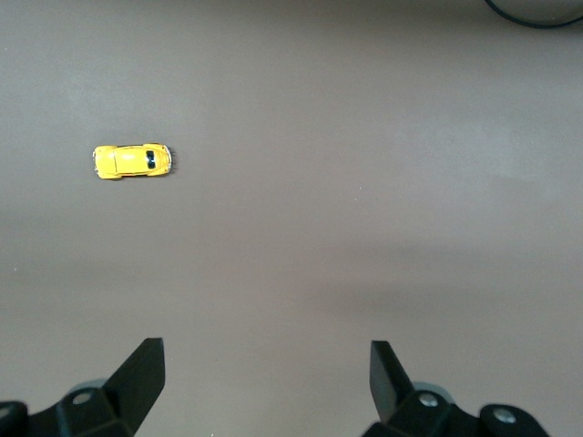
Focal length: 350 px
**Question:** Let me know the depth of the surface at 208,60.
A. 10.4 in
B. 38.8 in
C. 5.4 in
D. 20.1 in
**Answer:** D. 20.1 in

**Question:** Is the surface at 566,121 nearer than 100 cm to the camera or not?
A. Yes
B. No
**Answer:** A. Yes

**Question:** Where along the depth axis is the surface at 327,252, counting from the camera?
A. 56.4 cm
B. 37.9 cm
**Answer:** A. 56.4 cm

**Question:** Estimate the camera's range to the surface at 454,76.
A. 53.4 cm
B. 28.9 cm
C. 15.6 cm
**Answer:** A. 53.4 cm

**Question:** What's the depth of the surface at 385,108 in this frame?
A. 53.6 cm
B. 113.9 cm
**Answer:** A. 53.6 cm

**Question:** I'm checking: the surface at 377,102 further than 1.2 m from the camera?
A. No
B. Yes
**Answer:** A. No

